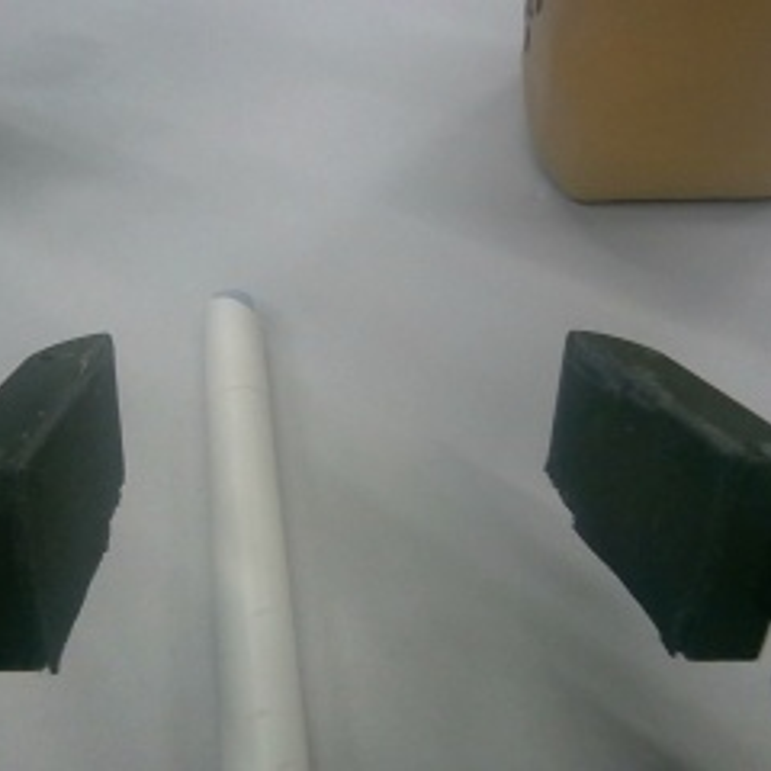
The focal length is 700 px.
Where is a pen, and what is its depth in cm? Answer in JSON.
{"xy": [252, 531], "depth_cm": 12.2}
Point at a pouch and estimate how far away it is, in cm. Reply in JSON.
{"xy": [717, 97], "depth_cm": 12.3}
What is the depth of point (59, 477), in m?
0.077
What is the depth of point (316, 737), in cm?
10.6
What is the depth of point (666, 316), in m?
0.136
